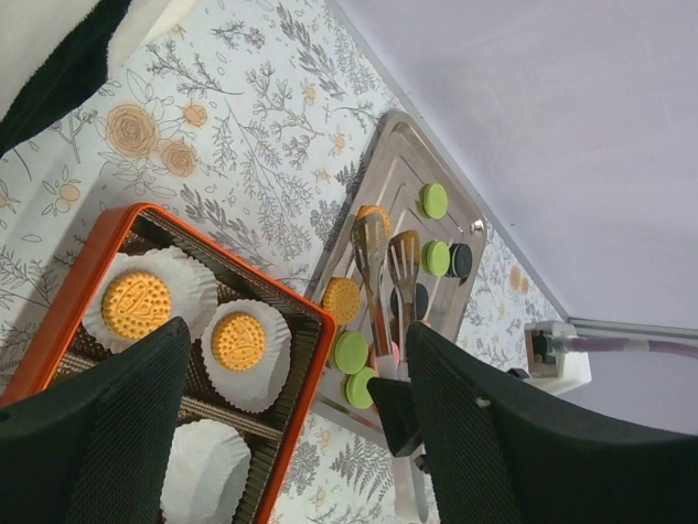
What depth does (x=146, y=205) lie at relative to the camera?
0.929 feet

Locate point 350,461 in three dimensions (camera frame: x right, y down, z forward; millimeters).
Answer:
(0, 216, 510)

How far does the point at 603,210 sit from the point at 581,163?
0.336ft

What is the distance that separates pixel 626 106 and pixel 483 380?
1.683 ft

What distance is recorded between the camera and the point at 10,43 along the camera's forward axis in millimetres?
128

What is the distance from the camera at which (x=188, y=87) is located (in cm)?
36.8

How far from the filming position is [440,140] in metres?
0.632

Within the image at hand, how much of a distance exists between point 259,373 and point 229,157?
0.188 m

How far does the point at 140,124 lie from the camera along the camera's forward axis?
0.339m

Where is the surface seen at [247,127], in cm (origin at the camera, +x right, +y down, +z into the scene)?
(-9.0, -11.8, 41.0)

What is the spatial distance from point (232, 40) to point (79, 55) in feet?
0.726

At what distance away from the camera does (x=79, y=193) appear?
30.8 centimetres

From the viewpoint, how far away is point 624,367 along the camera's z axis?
3.057 feet

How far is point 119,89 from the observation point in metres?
0.327

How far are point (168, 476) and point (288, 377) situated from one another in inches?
4.78

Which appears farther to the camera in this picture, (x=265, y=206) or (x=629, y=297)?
(x=629, y=297)

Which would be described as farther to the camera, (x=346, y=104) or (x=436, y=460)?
(x=346, y=104)

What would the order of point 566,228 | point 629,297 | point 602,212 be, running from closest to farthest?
1. point 602,212
2. point 566,228
3. point 629,297

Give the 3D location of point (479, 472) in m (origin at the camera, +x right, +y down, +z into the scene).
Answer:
(0.024, 0.040, 0.091)

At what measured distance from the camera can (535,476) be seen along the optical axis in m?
0.071

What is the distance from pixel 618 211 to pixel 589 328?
40.9 cm

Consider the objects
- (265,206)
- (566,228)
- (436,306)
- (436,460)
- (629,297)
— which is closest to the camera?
(436,460)
